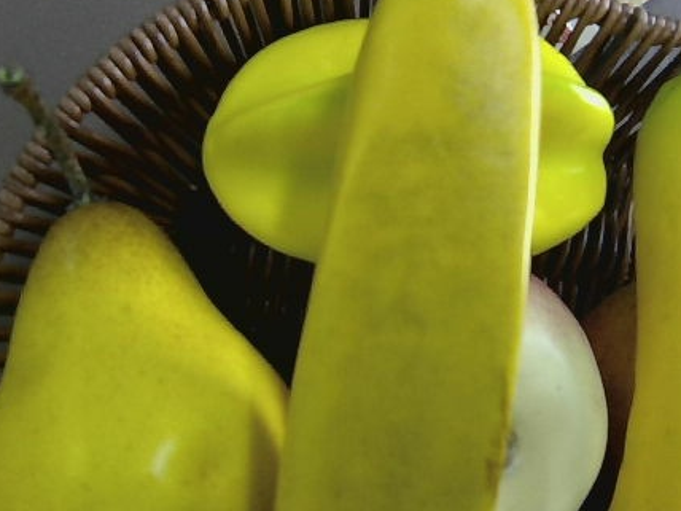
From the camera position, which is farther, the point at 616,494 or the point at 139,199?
the point at 139,199

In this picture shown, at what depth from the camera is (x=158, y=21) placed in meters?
0.17

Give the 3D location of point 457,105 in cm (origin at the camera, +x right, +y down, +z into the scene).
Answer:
(2.0, -2.6, 12.5)

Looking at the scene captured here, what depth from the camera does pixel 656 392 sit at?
0.562ft

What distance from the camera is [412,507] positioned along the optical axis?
0.410ft

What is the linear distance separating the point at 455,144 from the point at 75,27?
13.8 cm

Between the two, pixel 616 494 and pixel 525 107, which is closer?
pixel 525 107

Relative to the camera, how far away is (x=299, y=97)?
16.2cm

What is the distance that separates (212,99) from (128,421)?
90 mm

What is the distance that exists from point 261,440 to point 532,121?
8.2 cm

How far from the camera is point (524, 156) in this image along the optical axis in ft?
0.41

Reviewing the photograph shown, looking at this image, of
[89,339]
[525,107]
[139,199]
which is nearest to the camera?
[525,107]

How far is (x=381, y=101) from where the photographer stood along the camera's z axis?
0.417 ft

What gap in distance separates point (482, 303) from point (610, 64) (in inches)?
4.79

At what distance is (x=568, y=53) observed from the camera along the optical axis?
0.21 metres

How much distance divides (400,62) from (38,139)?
0.299 ft

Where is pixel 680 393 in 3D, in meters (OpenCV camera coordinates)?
(0.077, 0.031, 0.166)

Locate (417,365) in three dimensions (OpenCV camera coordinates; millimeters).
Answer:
(13, 18, 123)

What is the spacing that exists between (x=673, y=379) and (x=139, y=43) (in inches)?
5.81

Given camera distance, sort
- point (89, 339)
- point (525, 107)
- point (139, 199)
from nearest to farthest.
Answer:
point (525, 107) < point (89, 339) < point (139, 199)

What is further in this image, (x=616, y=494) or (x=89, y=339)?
(x=616, y=494)

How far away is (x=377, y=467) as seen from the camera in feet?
0.41

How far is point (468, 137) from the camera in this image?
0.12m
